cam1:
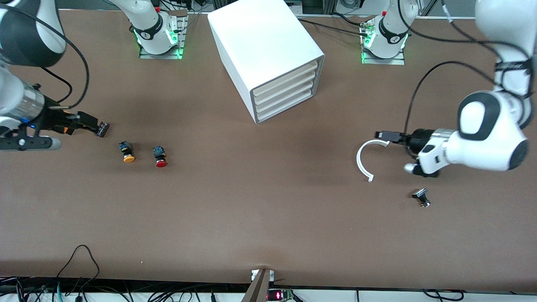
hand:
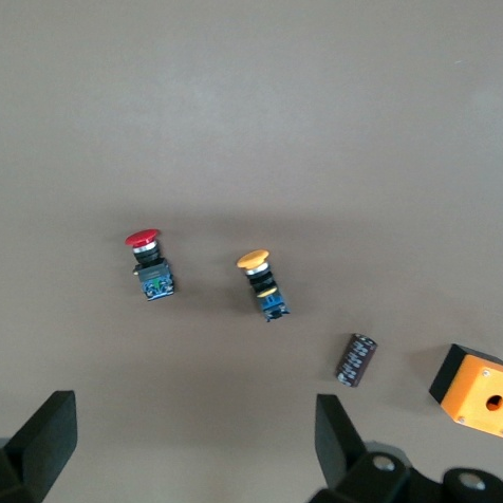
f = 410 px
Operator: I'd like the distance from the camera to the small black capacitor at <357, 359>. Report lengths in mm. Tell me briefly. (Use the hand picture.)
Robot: The range from the camera to the small black capacitor at <357, 359> is 502mm.
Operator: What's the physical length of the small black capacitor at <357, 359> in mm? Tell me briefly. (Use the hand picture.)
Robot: The overall length of the small black capacitor at <357, 359> works out to 67mm.
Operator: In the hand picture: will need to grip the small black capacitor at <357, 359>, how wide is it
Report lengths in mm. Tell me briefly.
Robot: The small black capacitor at <357, 359> is roughly 32mm across.
